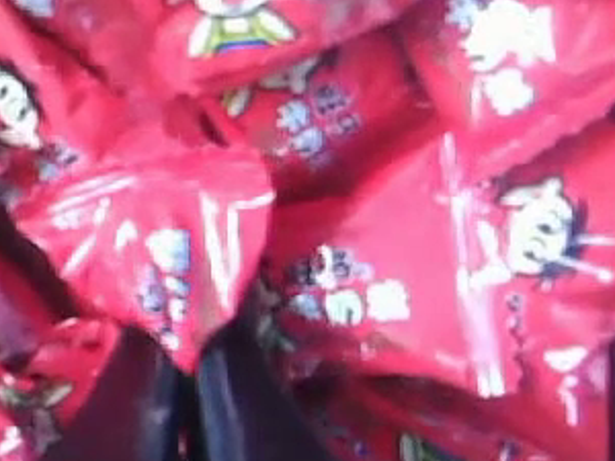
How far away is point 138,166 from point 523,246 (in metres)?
0.045

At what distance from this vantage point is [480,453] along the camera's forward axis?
132 mm

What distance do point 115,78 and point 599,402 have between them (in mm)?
67

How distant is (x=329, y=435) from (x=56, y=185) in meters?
0.047

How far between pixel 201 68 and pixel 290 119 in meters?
0.020

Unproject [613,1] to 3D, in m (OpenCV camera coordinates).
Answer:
(0.032, -0.024, 0.109)

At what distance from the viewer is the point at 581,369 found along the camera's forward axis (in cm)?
12.4

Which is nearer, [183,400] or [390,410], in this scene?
[183,400]

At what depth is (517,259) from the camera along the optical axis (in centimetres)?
12.2

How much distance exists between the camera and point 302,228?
0.125 m

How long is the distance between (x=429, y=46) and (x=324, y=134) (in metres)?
0.017

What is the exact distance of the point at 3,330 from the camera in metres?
0.129

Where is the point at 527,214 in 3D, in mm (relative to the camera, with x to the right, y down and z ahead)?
(25, -2, 121)

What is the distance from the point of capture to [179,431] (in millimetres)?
98

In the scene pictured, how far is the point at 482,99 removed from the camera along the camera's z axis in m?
0.114

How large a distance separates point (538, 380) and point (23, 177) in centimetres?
6.6

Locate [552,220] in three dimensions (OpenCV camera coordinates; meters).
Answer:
(0.027, -0.001, 0.119)

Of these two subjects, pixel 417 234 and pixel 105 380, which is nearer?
pixel 105 380

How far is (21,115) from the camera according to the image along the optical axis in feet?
0.377

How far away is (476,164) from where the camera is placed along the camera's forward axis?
0.392 ft
